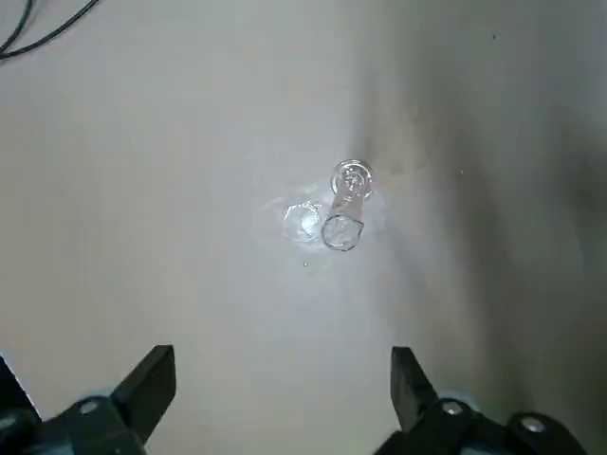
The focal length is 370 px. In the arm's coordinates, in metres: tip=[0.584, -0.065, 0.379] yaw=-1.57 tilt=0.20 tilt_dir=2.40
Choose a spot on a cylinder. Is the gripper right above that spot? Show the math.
Cylinder: at (346, 204)
Going straight down, the gripper lands at: (340, 196)
Gap right in the image ≈ 0.009 m
Gap up in the image ≈ -0.011 m
Image right, in the arm's axes = (cos(yaw), sin(yaw)) = (cos(-1.57), sin(-1.57)) = (0.001, -1.000)
Image up, in the arm's axes = (-sin(yaw), cos(yaw)) = (1.000, 0.001)
Move = gap right · image right + gap up · image up = 0.009 · (0.001, -1.000) + (-0.011) · (1.000, 0.001) = (-0.011, -0.009) m
Goal = tip + move = (0.584, -0.065) + (-0.011, -0.009) = (0.573, -0.074) m
Distance to move = √((-0.011)² + (-0.009)²) = 0.014 m
Lined up (within 0.02 m)? 0.014 < 0.02, so yes
